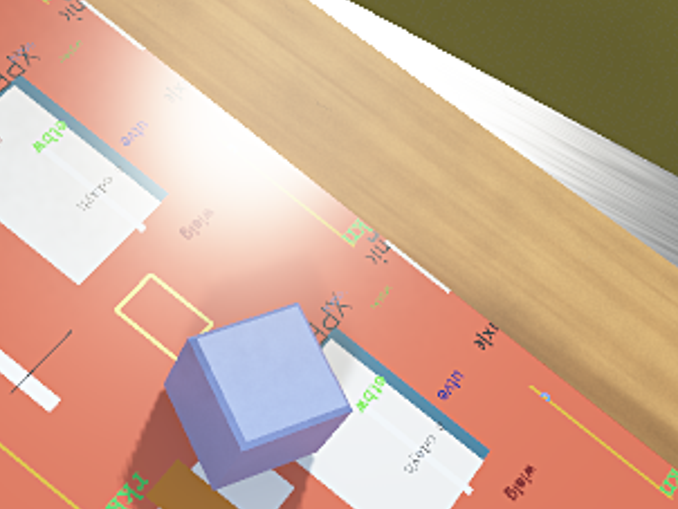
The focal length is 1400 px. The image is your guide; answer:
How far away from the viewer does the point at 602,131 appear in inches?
66.00

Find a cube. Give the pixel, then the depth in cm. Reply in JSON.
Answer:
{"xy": [254, 395], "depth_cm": 30.4}

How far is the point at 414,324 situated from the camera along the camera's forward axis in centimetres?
36.1

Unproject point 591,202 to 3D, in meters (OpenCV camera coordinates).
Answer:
(0.077, -0.015, 0.439)

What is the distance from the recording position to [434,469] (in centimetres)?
34.3

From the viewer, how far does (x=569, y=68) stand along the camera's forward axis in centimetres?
170.7

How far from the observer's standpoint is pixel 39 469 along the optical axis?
0.310m

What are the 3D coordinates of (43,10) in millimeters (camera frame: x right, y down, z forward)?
(-78, -65, 372)

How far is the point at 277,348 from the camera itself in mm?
312

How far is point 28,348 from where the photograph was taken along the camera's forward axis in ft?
1.061

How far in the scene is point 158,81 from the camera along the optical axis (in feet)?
1.221
